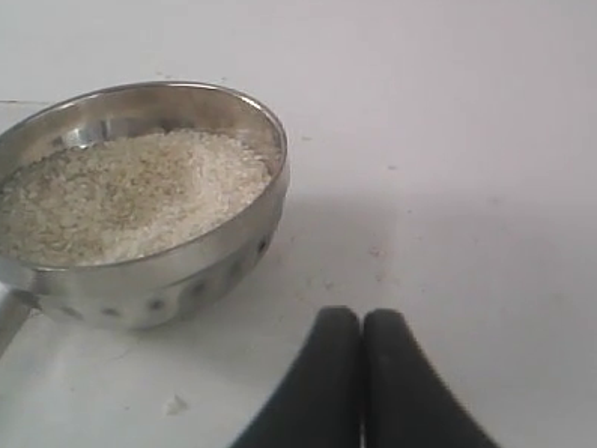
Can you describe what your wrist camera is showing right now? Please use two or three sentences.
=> A shiny metal bowl holding pale, rice-like grains sits on a white surface at the left. The right side of the surface is mostly bare apart from a few small specks and marks. Two dark, blurry gripper fingers reach up from the bottom edge of the view.
point 420,280 or point 269,80 nearer to camera
=> point 420,280
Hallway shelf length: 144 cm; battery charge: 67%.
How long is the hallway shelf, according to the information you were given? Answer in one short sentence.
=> The hallway shelf is 144 cm long.
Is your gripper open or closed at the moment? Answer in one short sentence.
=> My gripper is closed, or very nearly so.
Does point 257,122 lie beyond 80 centimetres of the camera? Answer yes or no.
=> no
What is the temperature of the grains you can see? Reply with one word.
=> Unknown
What's the camera depth reading for the bowl at 133,289? Measure in centimeters. A rough figure will do. Number only.
=> 31
